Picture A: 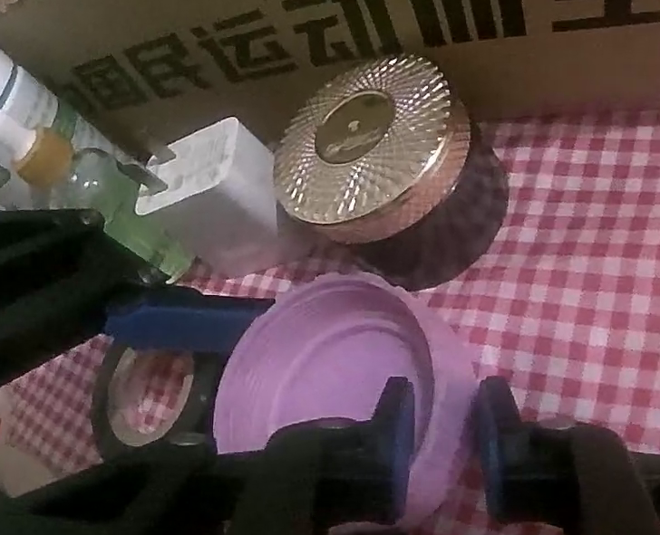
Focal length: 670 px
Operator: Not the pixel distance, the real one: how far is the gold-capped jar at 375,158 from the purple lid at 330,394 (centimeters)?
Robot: 6.2 centimeters
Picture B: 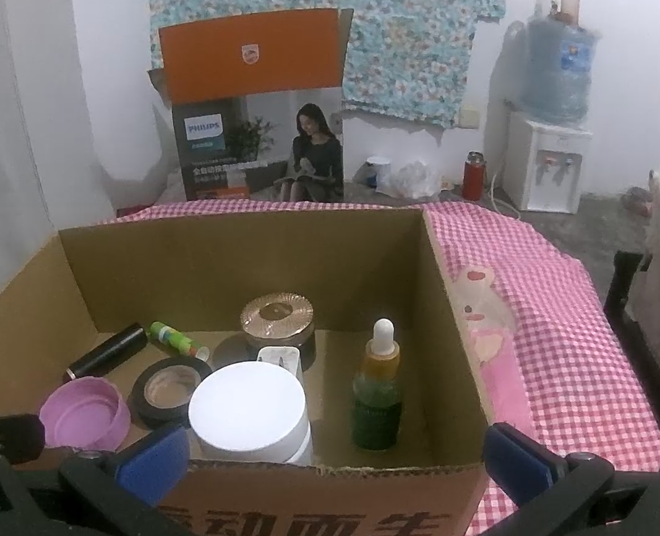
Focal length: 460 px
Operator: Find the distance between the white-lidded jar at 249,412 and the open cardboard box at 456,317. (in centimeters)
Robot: 11.3 centimeters
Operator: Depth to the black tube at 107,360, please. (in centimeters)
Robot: 35.4 centimeters
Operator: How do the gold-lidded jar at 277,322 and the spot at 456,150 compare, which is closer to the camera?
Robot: the gold-lidded jar at 277,322
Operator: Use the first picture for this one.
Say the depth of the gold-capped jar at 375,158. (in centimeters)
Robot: 17.1 centimeters
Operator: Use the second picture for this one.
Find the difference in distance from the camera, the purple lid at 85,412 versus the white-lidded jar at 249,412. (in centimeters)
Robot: 12.6 centimeters
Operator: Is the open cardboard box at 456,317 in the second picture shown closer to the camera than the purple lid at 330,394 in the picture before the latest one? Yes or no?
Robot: no
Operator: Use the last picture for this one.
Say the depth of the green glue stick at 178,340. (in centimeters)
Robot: 37.0 centimeters
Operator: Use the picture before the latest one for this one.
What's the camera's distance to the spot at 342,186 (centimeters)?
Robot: 17.4 centimeters
